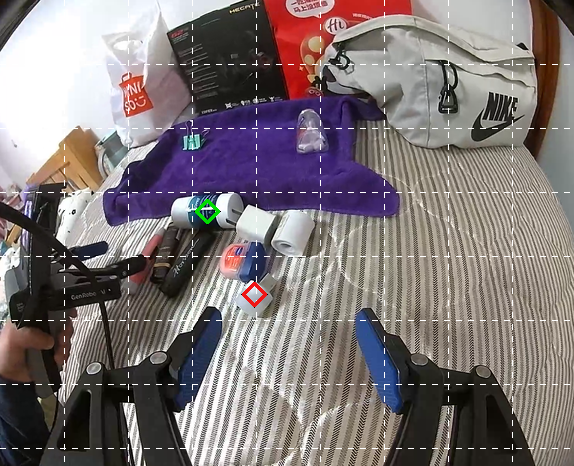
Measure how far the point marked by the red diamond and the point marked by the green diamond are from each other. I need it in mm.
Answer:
102
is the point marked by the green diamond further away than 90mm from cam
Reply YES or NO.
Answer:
YES
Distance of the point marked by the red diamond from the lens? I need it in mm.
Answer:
170
